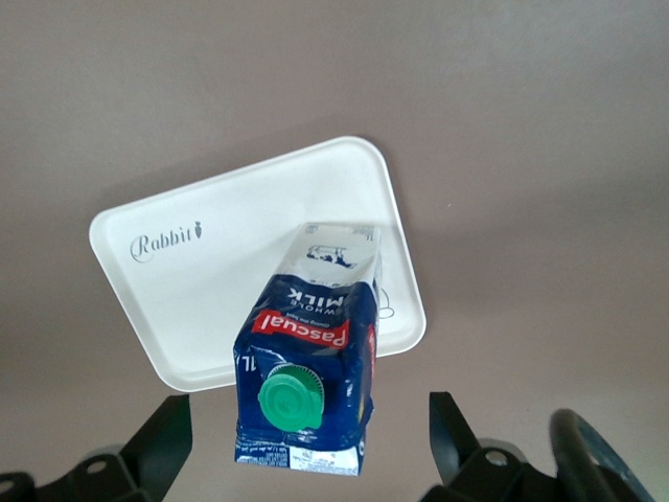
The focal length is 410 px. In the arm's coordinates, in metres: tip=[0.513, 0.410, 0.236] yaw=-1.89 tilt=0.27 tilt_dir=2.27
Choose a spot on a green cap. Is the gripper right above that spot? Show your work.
Green cap: pixel (291, 392)
Where the gripper would land: (342, 288)
Gap right in the image ≈ -0.016 m
Gap up in the image ≈ -0.020 m
Image right, in the arm's axes = (cos(yaw), sin(yaw)) = (cos(-1.89), sin(-1.89)) = (-0.314, -0.949)
Image up, in the arm's axes = (-sin(yaw), cos(yaw)) = (0.949, -0.314)
Move = gap right × image right + gap up × image up = -0.016 × (-0.314, -0.949) + (-0.020) × (0.949, -0.314) = (-0.014, 0.021) m
Goal = tip + move = (0.513, 0.410) + (-0.014, 0.021) = (0.499, 0.431) m
Distance to move = √((-0.014)² + 0.021²) = 0.025 m
Lined up (within 0.02 m)? 0.025 ≥ 0.02, so no
